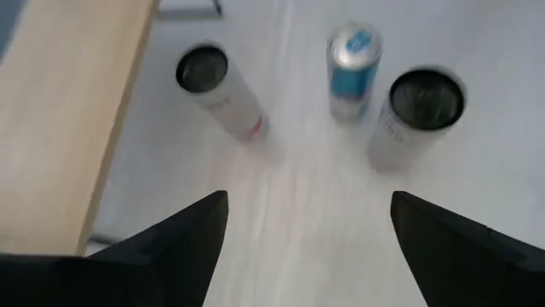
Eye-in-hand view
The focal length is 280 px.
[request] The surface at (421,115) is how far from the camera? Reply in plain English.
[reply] 20.9 cm from the camera.
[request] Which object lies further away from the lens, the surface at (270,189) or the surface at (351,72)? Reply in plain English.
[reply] The surface at (270,189), I'd say.
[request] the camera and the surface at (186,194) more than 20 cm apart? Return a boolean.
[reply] true
